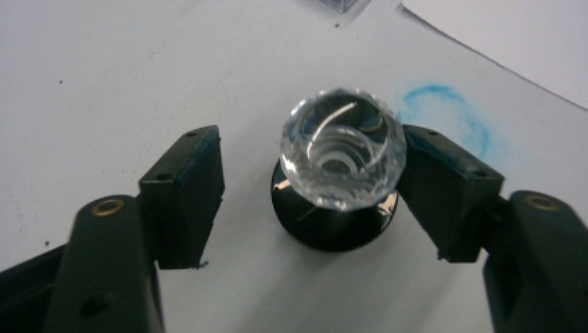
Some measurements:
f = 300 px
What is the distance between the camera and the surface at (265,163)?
151mm.

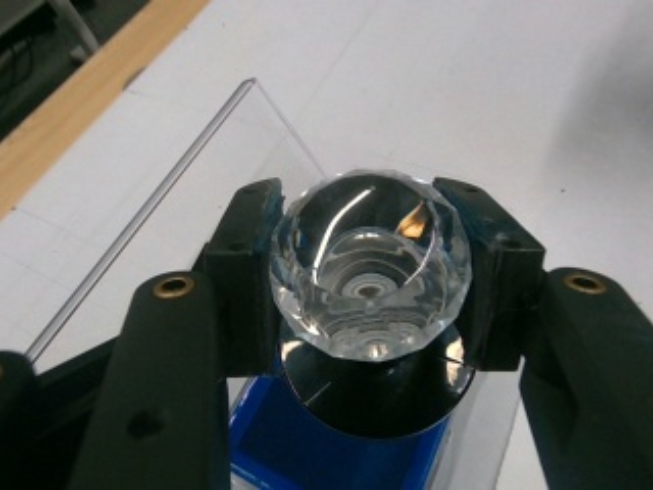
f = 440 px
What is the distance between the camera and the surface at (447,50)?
304mm.

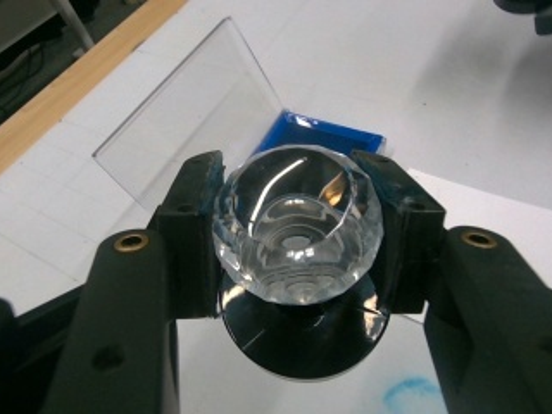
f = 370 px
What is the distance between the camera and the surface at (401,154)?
282mm.

